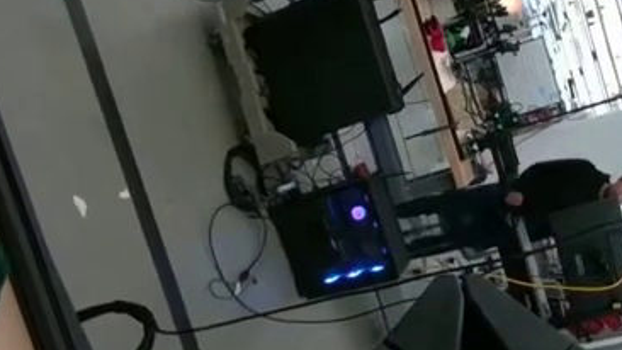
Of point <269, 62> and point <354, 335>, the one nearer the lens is point <269, 62>.
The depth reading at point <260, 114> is 2.42 m.
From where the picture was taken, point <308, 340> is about 2.50 m away.
